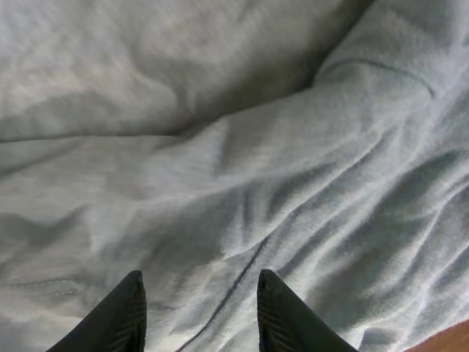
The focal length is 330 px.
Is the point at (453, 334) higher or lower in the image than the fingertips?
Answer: lower
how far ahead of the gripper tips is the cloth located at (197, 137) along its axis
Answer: around 20 millimetres
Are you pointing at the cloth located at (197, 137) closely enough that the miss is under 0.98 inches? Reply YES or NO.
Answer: NO
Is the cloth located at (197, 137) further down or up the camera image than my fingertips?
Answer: up
